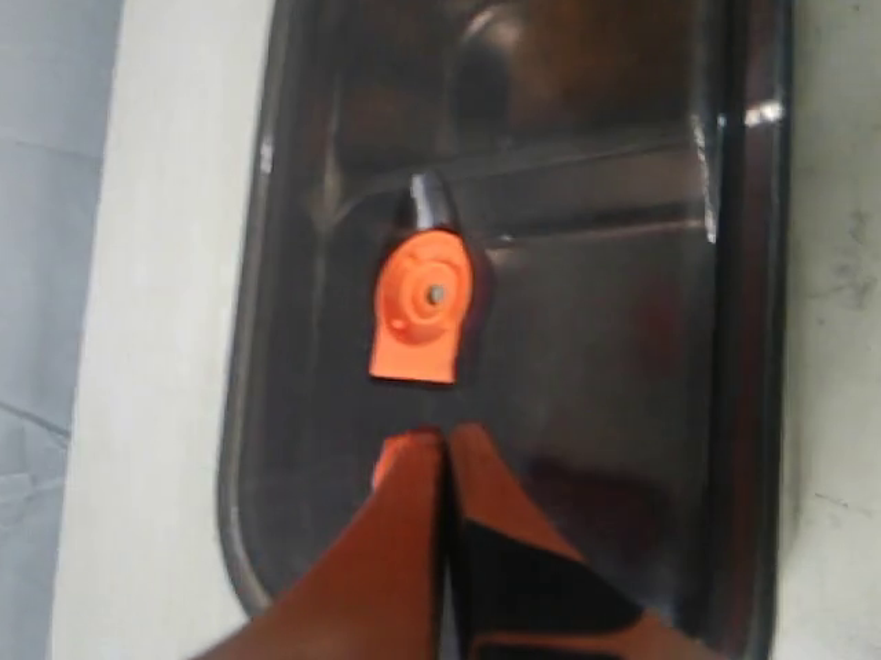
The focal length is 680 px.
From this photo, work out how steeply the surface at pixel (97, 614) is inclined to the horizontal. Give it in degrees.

0°

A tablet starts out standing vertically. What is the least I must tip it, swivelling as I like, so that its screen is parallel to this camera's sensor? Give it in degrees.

48°

